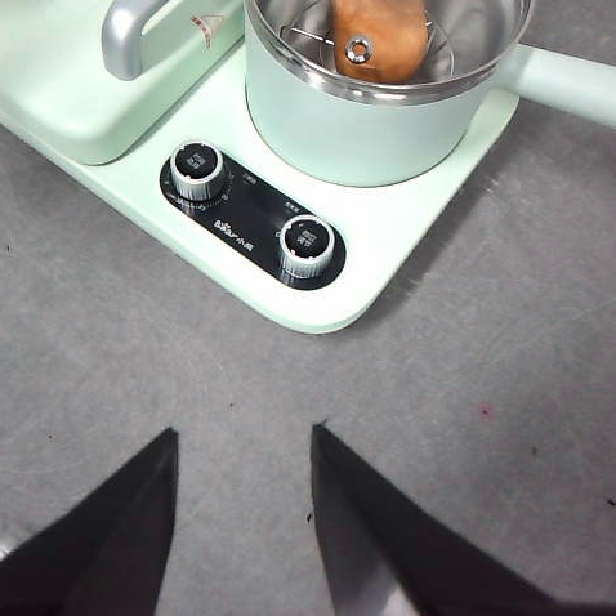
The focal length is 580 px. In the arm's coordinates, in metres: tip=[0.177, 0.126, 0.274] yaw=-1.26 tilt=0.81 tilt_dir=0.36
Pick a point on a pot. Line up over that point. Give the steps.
Pot: pixel (344, 129)
Going straight down, the gripper lands at: (262, 531)
Offset right in the picture ≈ 0.050 m
Offset up in the picture ≈ 0.201 m
Picture right, in the arm's axes = (cos(yaw), sin(yaw)) = (cos(-1.26), sin(-1.26)) = (0.306, -0.952)
Picture up, in the arm's axes = (-sin(yaw), cos(yaw)) = (0.952, 0.306)
Move = offset right * picture right + offset up * picture up = 0.050 * (0.306, -0.952) + 0.201 * (0.952, 0.306) = (0.207, 0.014) m
Target = tip + move = (0.177, 0.126) + (0.207, 0.014) = (0.384, 0.140) m
Distance to move = sqrt(0.207^2 + 0.014^2) = 0.207 m
Lined up before moving (within 0.02 m)? 0.207 >= 0.02, so no
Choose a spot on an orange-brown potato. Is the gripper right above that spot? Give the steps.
Orange-brown potato: pixel (393, 25)
Going straight down, the gripper lands at: (262, 531)
Offset right in the picture ≈ 0.075 m
Offset up in the picture ≈ 0.246 m
Picture right, in the arm's axes = (cos(yaw), sin(yaw)) = (cos(-1.26), sin(-1.26)) = (0.306, -0.952)
Picture up, in the arm's axes = (-sin(yaw), cos(yaw)) = (0.952, 0.306)
Move = offset right * picture right + offset up * picture up = 0.075 * (0.306, -0.952) + 0.246 * (0.952, 0.306) = (0.257, 0.004) m
Target = tip + move = (0.177, 0.126) + (0.257, 0.004) = (0.434, 0.130) m
Distance to move = sqrt(0.257^2 + 0.004^2) = 0.257 m
Lined up (within 0.02 m)? 0.257 >= 0.02, so no
